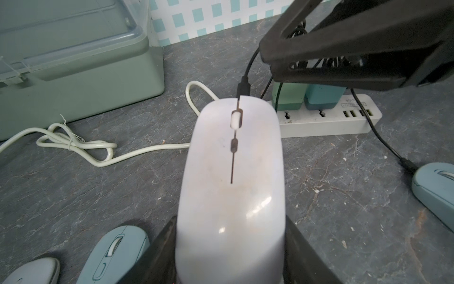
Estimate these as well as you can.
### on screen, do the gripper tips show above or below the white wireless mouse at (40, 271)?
Above

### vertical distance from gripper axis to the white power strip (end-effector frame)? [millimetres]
Up 5 mm

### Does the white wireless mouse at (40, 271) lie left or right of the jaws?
Left

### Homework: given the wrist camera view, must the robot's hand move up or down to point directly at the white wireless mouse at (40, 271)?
Down

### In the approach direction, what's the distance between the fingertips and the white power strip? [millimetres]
145 mm

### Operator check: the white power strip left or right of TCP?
Right

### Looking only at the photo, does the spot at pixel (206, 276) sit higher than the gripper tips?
No

